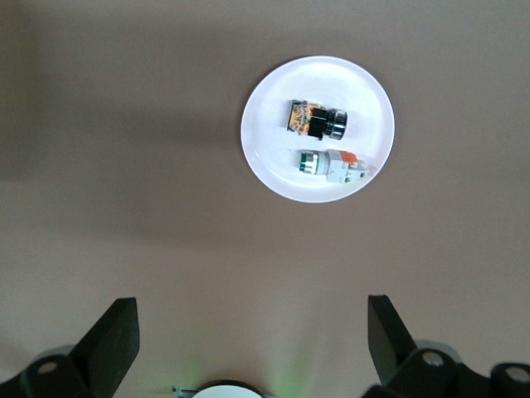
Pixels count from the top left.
**State the distance between the gripper fingertips and the white plate at 330,82. I need it in centimetres. A rough figure will do.**
34

